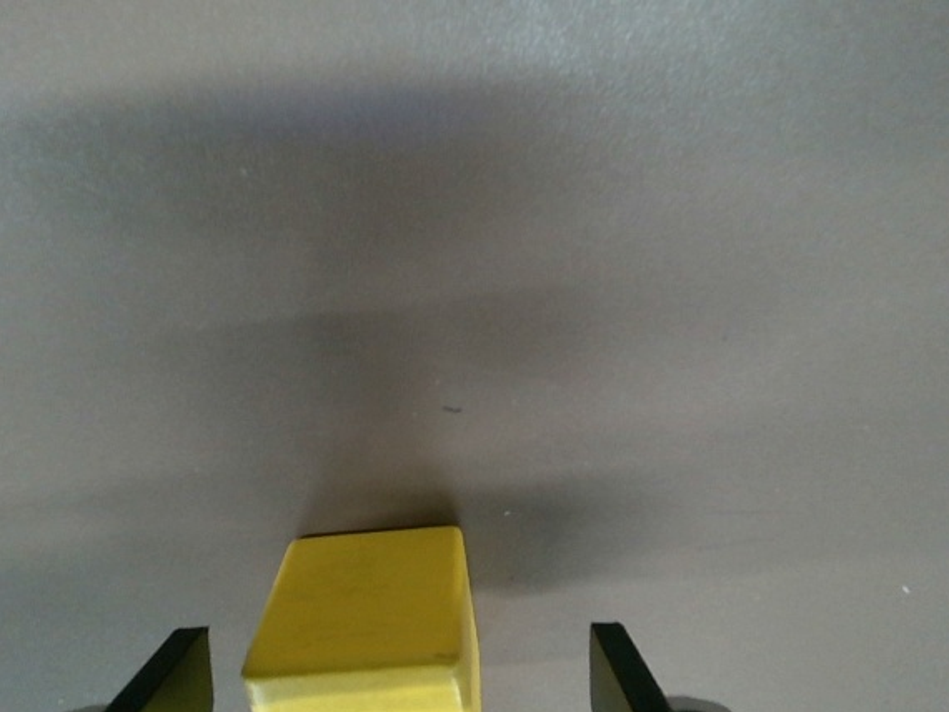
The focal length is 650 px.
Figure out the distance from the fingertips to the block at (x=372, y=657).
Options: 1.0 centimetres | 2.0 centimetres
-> 2.0 centimetres
